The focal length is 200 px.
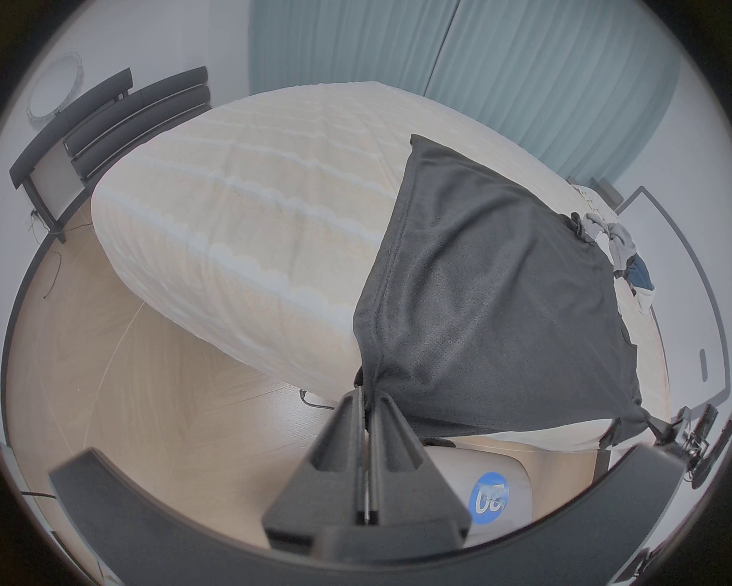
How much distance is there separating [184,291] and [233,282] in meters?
0.070

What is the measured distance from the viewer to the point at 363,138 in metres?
0.272

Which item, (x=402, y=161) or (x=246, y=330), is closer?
(x=246, y=330)

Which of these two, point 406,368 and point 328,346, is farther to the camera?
point 328,346

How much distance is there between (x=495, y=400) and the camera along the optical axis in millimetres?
118

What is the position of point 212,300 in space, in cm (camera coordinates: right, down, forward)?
(-12.7, 0.6, 14.0)

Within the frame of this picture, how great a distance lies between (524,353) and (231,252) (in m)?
0.248

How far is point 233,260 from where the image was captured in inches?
5.30

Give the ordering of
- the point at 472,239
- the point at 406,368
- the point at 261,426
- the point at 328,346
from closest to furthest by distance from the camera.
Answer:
the point at 406,368 → the point at 328,346 → the point at 472,239 → the point at 261,426

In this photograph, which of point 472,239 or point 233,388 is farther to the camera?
point 233,388

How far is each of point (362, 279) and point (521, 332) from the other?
139 mm

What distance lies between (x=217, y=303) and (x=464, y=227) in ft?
0.757

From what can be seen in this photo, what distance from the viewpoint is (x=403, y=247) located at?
0.497 ft

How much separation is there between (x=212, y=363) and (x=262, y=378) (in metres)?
0.153

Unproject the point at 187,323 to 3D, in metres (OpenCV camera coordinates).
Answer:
(-0.252, 0.043, 0.221)

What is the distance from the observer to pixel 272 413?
420 millimetres

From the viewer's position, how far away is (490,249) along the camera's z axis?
16.5 centimetres

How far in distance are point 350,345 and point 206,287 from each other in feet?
0.416

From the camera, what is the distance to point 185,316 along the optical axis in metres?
0.196

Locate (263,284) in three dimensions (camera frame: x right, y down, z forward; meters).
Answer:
(-0.073, -0.006, 0.133)

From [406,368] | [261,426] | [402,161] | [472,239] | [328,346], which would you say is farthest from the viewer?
[261,426]

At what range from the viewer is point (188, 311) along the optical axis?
0.172 meters

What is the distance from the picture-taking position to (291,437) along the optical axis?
0.407 m
